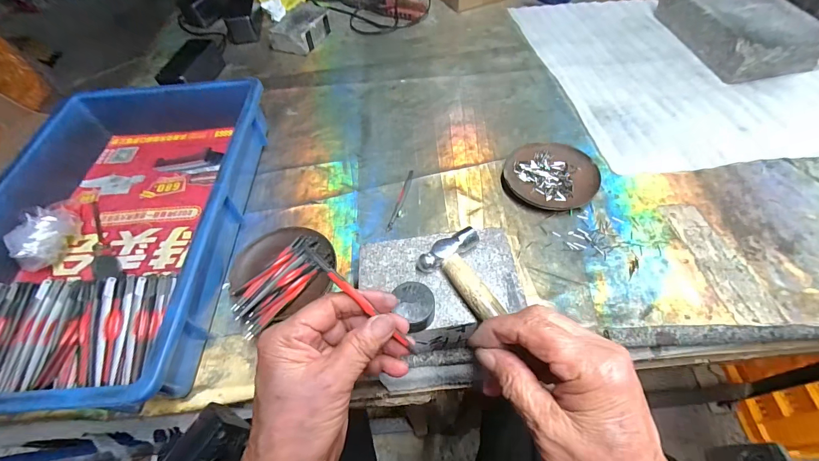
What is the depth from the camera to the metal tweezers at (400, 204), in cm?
45.5
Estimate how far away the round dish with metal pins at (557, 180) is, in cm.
45.7
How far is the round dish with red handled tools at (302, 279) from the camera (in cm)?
39.4
